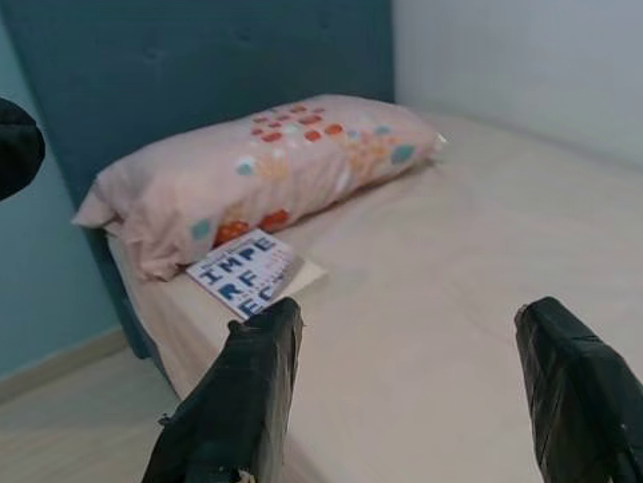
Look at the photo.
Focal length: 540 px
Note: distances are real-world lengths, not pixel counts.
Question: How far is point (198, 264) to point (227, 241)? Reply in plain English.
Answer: In the real scene, point (198, 264) and point (227, 241) are separated by 0.061 m, point to point.

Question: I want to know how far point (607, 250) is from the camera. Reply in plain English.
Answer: The camera sees point (607, 250) at a depth of 0.796 m.

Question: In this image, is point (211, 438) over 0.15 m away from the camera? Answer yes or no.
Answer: No

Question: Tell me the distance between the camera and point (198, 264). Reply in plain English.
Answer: The range from the camera to point (198, 264) is 0.887 m.

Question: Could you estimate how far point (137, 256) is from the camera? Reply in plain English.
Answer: From the lens, point (137, 256) is about 0.907 m away.

